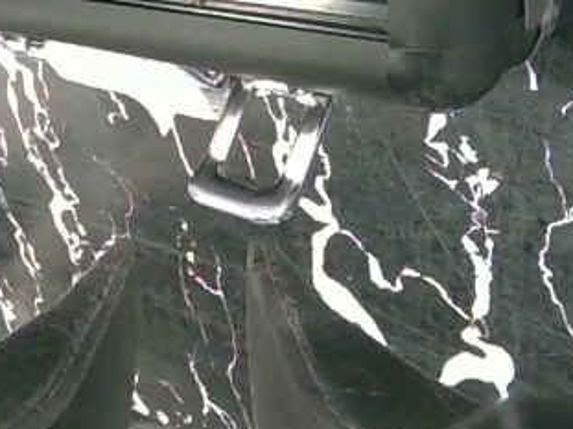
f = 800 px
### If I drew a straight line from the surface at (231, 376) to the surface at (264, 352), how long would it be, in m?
roughly 0.210 m

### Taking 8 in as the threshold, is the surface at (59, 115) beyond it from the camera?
yes

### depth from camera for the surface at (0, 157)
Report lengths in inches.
roughly 13.4 in

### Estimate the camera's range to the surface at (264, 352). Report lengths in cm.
roughly 11.2 cm

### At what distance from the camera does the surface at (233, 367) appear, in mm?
roughly 311 mm

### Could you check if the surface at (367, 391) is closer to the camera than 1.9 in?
no

